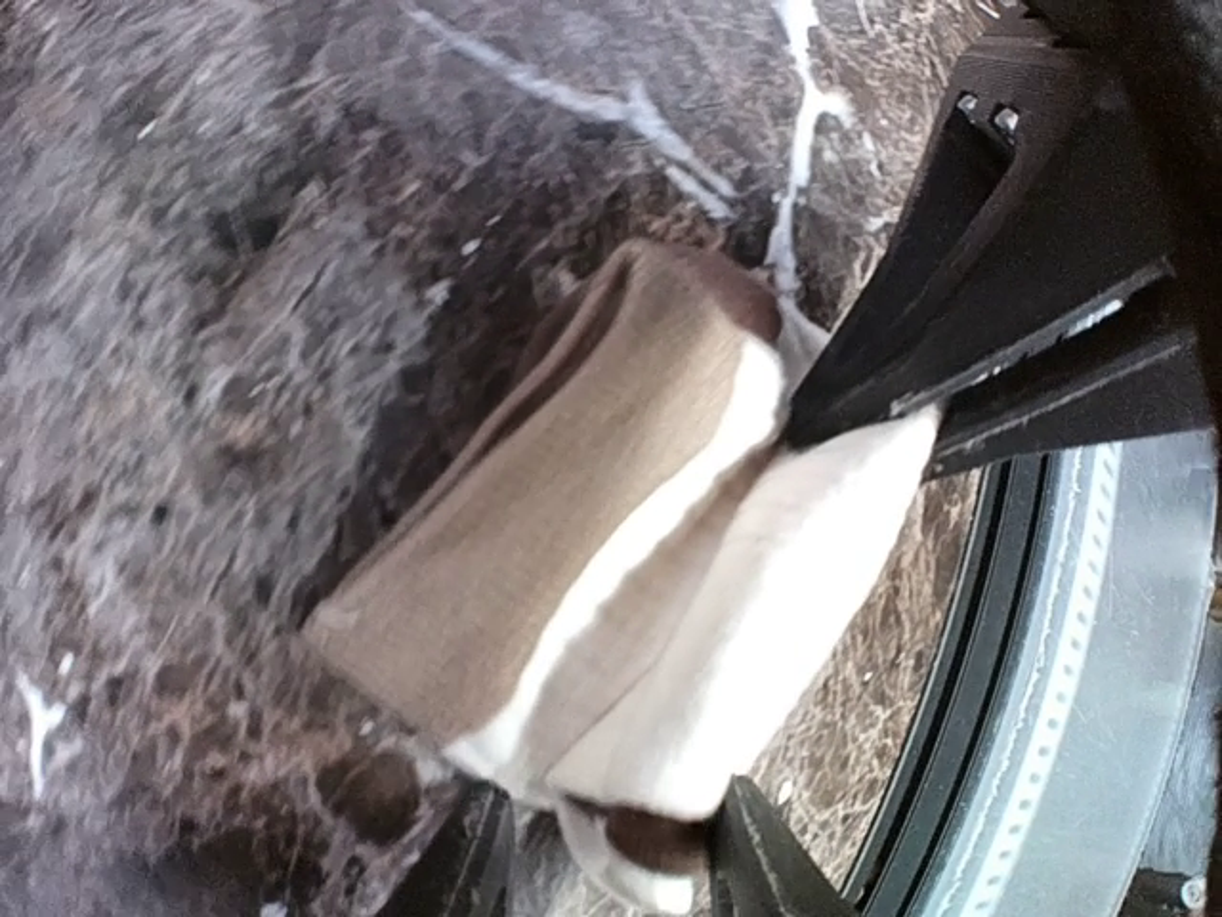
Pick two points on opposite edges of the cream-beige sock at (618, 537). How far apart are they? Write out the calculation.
Real size ≈ 6.1 cm
Opposite edges: (475, 435), (813, 677)
Size in the image = √((813 − 475)² + (677 − 435)²) = 416 px
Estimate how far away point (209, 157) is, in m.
0.075
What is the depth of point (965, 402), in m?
0.087
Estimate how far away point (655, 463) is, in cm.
8.9
